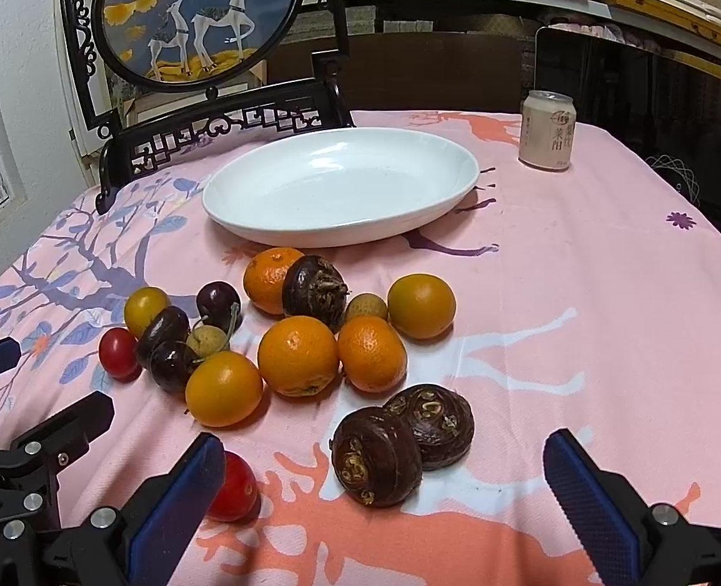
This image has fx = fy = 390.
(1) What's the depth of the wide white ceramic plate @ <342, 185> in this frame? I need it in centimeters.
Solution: 37.6
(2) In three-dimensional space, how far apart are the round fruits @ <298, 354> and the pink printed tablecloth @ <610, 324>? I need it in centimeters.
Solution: 18.5
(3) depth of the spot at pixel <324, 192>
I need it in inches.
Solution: 14.5
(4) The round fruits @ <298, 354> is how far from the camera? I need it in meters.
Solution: 0.174
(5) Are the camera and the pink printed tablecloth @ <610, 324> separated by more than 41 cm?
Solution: nope
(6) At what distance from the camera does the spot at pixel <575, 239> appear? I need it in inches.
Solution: 10.9
